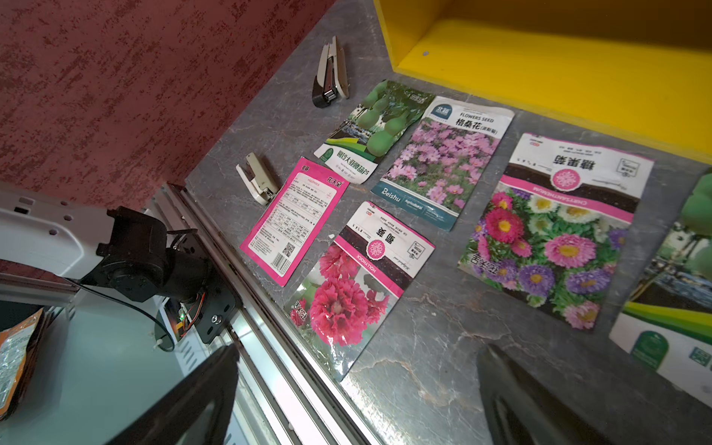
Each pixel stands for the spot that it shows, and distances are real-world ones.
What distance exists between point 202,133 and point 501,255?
0.659m

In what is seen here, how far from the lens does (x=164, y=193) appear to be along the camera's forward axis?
56.6 cm

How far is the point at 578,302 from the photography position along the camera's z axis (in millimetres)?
222

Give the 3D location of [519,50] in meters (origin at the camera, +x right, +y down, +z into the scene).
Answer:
(0.218, -0.215, 0.336)

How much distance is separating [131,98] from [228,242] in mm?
345

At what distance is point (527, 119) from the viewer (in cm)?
30.7

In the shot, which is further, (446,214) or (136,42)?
(136,42)

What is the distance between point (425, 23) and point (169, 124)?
55.0 centimetres

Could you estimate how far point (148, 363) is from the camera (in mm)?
382

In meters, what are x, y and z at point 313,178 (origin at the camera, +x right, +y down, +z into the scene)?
(-0.067, -0.065, 0.398)

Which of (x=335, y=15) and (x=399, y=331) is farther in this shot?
(x=335, y=15)

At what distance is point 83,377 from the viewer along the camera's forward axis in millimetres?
424

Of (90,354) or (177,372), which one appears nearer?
(177,372)

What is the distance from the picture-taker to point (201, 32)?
1.683 feet

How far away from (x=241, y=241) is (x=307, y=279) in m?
0.152

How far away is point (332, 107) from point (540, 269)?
15.28 inches

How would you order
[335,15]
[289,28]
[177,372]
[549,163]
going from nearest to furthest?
[549,163] → [177,372] → [335,15] → [289,28]

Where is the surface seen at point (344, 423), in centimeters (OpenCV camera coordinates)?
(-1.2, 18.8, 25.8)

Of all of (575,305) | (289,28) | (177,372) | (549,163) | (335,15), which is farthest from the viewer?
(289,28)

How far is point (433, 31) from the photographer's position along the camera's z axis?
411mm

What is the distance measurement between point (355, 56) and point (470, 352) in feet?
1.633

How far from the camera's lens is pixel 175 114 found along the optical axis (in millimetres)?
543

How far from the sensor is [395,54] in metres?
0.403
